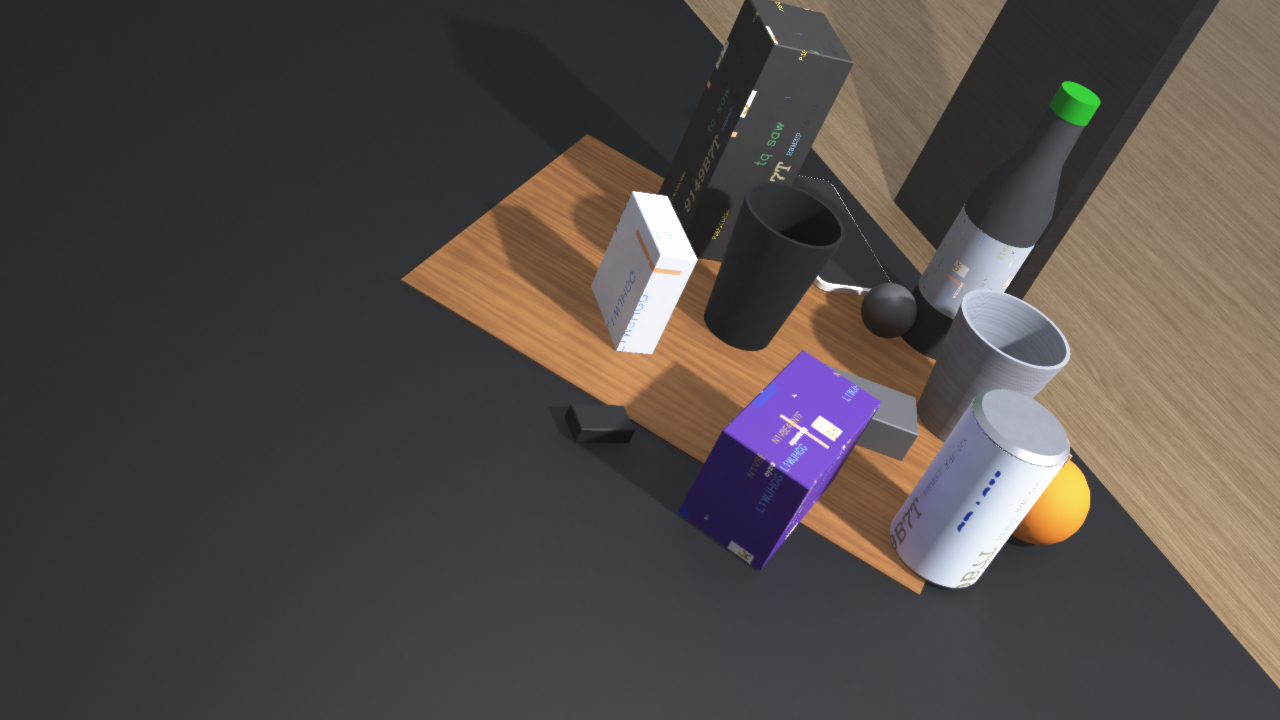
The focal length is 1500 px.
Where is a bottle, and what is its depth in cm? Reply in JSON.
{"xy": [999, 220], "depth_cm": 109.0}
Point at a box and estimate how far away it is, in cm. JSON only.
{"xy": [643, 273], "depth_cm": 99.6}
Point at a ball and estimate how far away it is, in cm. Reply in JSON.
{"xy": [888, 310], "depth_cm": 113.3}
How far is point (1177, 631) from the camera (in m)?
1.018
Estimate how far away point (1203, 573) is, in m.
2.219
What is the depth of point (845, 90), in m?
3.056
